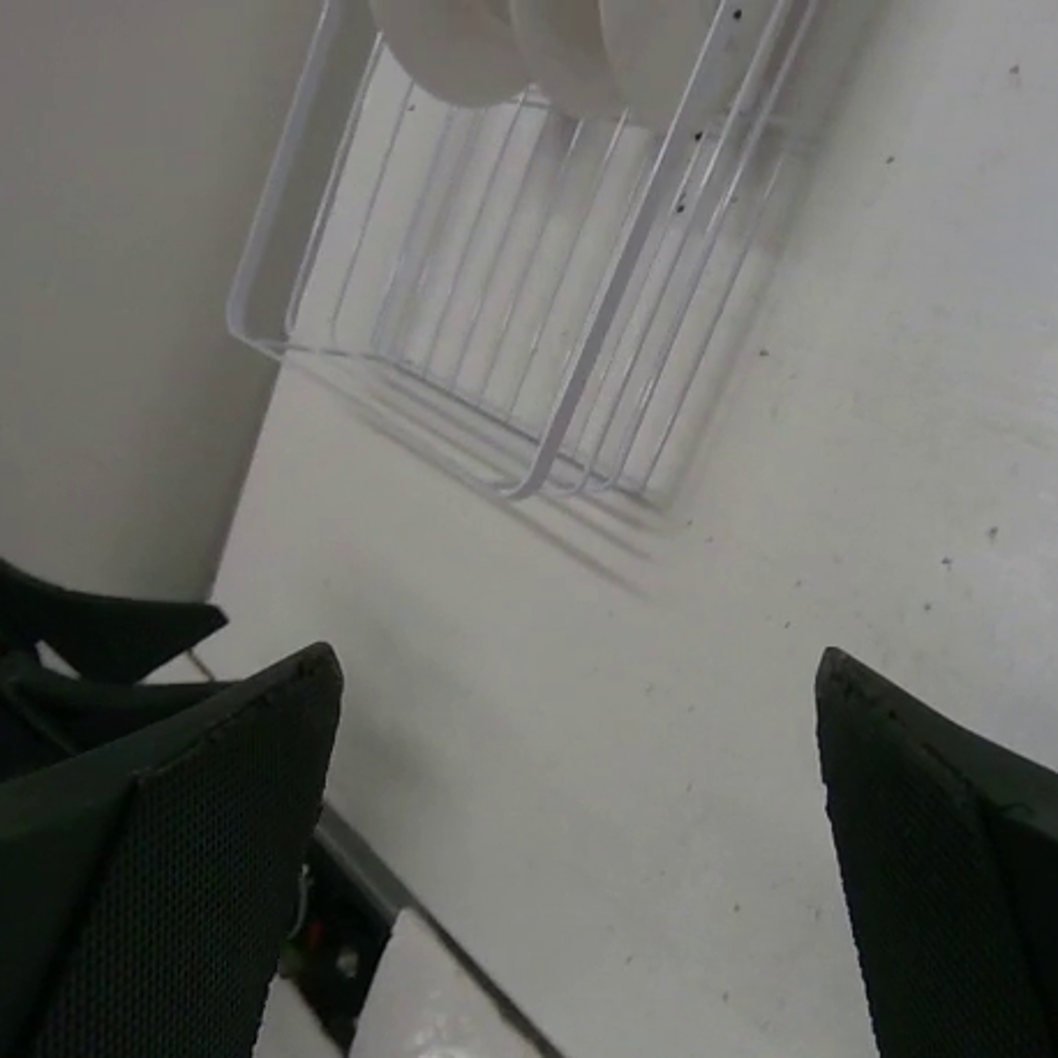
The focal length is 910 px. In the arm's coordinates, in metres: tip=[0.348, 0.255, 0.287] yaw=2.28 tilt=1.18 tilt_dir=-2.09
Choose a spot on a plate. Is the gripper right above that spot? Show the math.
Plate: at (548, 51)
Spot straight below the gripper: (1031, 700)
Error right in the image ≈ -0.146 m
Error up in the image ≈ 0.281 m
Image right, in the arm's axes = (cos(yaw), sin(yaw)) = (cos(2.28), sin(2.28)) = (-0.651, 0.759)
Image up, in the arm's axes = (-sin(yaw), cos(yaw)) = (-0.759, -0.651)
Move = error right × image right + error up × image up = -0.146 × (-0.651, 0.759) + 0.281 × (-0.759, -0.651) = (-0.118, -0.294) m
Target = tip + move = (0.348, 0.255) + (-0.118, -0.294) = (0.230, -0.039) m
Distance to move = √((-0.118)² + (-0.294)²) = 0.317 m
Lined up (within 0.02 m)? 0.317 ≥ 0.02, so no
